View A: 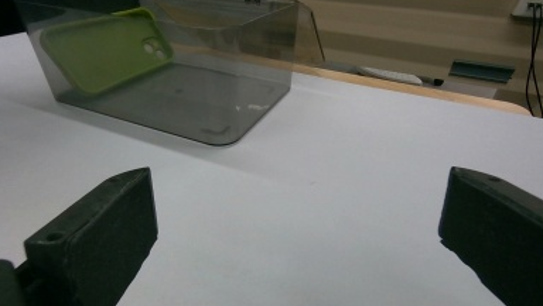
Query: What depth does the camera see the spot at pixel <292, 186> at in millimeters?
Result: 228 mm
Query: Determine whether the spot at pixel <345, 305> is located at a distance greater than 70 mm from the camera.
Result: yes
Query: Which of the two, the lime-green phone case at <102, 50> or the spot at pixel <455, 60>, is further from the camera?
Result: the spot at pixel <455, 60>
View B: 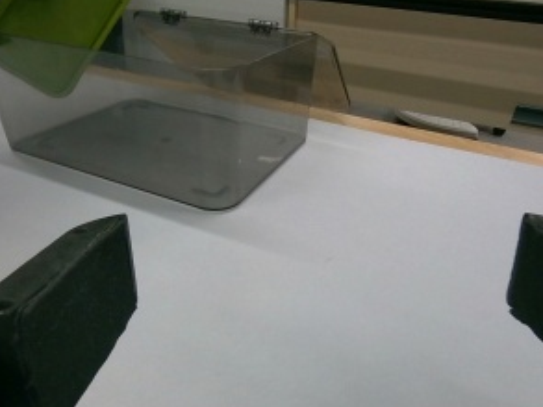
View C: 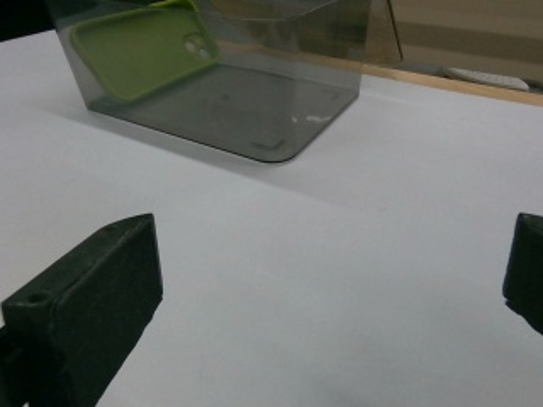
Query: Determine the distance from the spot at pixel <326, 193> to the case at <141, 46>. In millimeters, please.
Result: 169 mm
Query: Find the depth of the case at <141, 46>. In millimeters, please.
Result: 269 mm
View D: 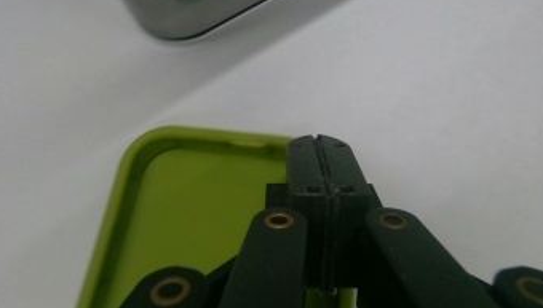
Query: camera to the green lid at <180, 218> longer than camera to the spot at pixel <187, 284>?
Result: yes
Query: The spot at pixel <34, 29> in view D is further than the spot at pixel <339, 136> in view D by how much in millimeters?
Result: 23 mm
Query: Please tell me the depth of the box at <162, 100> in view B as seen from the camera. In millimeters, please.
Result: 251 mm
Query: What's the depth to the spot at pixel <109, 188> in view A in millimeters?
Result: 77 mm
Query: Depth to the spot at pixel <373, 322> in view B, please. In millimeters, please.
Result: 202 mm
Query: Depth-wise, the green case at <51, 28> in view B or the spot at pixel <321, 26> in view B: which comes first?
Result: the green case at <51, 28> in view B
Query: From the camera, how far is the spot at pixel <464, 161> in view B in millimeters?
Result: 371 mm
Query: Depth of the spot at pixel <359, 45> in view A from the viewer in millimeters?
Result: 1359 mm
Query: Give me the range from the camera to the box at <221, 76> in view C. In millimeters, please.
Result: 246 mm
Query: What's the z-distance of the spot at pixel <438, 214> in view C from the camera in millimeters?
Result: 222 mm
